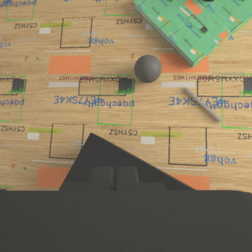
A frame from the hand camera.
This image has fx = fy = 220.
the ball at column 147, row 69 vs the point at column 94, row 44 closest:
the ball at column 147, row 69
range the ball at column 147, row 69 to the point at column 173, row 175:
162mm
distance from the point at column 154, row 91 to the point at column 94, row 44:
135mm
